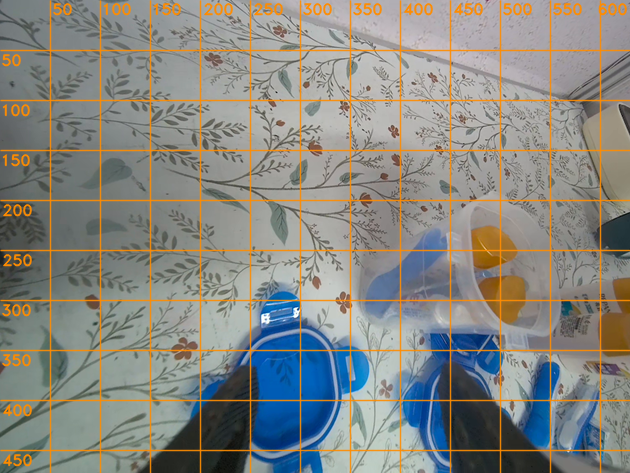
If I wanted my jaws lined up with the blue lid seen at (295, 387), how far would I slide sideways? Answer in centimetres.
left: 5
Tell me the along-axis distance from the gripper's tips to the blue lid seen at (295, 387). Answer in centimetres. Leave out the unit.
8
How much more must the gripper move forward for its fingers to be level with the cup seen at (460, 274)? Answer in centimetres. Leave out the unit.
6
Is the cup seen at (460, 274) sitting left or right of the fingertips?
right
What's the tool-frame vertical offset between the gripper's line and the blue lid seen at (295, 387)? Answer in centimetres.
down: 12
